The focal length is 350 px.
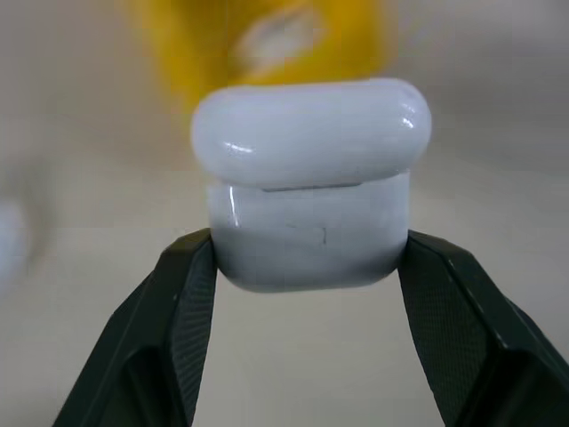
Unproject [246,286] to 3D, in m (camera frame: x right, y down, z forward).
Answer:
(-0.009, 0.018, 0.087)

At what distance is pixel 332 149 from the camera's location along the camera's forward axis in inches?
2.84

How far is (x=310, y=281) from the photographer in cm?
8.5

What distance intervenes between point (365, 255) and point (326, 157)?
0.026 meters

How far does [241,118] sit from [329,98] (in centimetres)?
1.9

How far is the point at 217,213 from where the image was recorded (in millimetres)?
85

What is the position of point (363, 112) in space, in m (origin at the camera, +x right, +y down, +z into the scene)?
(0.016, -0.021, 0.072)

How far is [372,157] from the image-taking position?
73mm

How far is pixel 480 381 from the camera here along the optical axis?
6.1 centimetres

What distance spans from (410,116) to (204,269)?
0.056m

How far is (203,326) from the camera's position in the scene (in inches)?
3.01

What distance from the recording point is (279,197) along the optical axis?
0.264ft

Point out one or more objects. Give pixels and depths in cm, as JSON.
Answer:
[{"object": "white case", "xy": [310, 182], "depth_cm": 7.7}]

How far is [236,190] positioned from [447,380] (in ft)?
0.194

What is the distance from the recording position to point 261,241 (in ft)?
0.273
